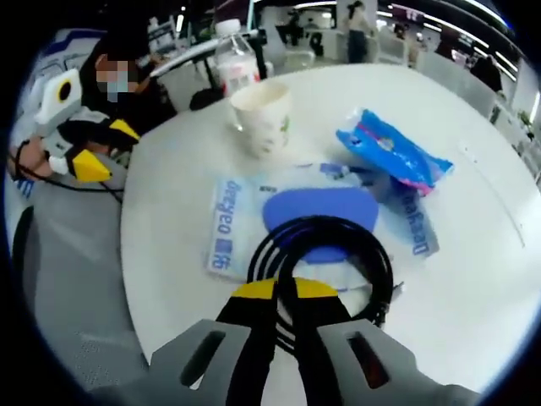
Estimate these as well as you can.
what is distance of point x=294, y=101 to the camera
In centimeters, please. 31.2
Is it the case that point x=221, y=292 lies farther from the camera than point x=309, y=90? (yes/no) no
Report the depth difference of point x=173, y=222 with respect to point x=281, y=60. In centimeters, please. -110.5
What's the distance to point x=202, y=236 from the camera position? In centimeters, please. 17.4
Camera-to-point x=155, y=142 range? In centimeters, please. 31.0
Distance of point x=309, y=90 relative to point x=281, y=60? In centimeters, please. 140.6
